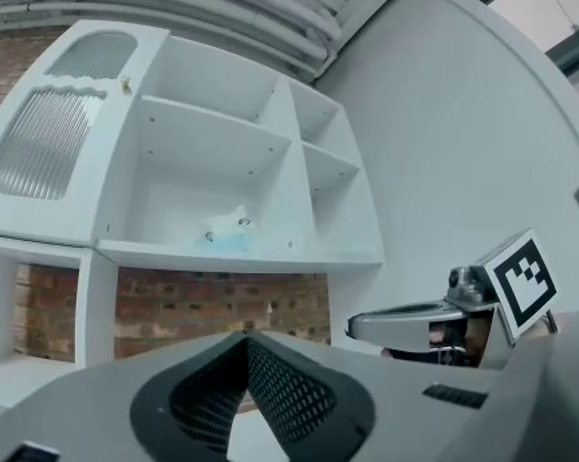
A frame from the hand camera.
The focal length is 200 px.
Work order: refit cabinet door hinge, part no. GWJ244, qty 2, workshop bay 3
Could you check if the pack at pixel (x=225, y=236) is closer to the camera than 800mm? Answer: Yes.
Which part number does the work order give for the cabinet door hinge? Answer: Part no. GWJ244
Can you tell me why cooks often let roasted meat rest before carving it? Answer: Resting lets the juices settle back through the meat, so less runs out when it is cut.
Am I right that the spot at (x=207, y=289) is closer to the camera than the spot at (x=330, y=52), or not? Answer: Yes.
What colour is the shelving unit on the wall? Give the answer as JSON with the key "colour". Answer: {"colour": "white"}
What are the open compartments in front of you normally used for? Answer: They are normally used for storing or displaying household items.
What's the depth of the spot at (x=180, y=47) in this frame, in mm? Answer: 417mm or so.
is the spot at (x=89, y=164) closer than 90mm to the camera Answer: No.
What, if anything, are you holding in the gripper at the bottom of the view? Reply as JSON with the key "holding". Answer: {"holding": null}
